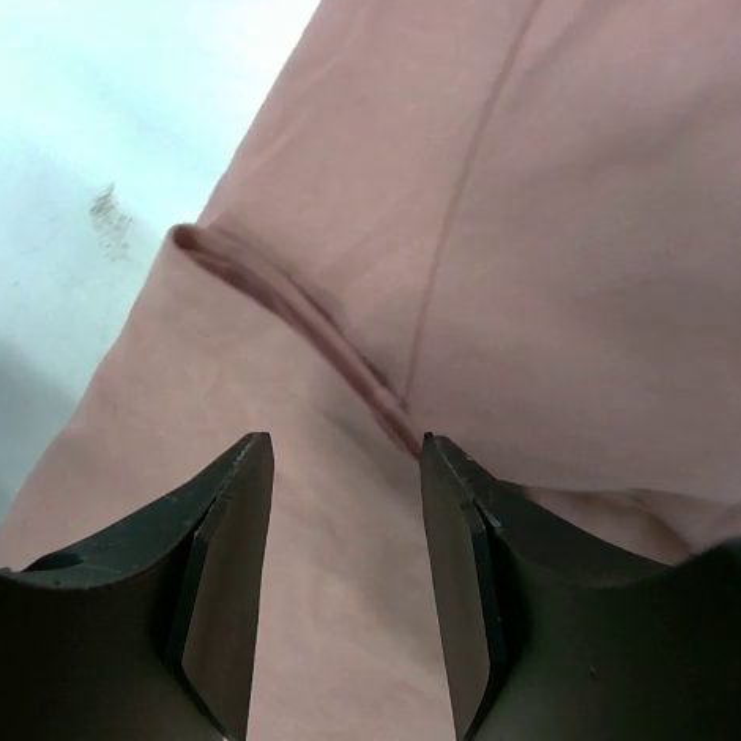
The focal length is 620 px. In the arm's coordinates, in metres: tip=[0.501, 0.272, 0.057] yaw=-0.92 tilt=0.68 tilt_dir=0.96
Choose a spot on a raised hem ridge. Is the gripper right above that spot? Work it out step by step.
Raised hem ridge: at (295, 308)
Going straight down, the gripper lands at: (379, 398)
Gap right in the picture ≈ -0.026 m
Gap up in the picture ≈ 0.026 m
Picture right, in the arm's axes = (cos(yaw), sin(yaw)) = (cos(-0.92), sin(-0.92)) = (0.606, -0.796)
Picture up, in the arm's axes = (-sin(yaw), cos(yaw)) = (0.796, 0.606)
Move = gap right · picture right + gap up · picture up = -0.026 · (0.606, -0.796) + 0.026 · (0.796, 0.606) = (0.005, 0.036) m
Target = tip + move = (0.501, 0.272) + (0.005, 0.036) = (0.506, 0.308) m
Distance to move = √(0.005² + 0.036²) = 0.036 m
Lined up (within 0.02 m)? 0.036 ≥ 0.02, so no
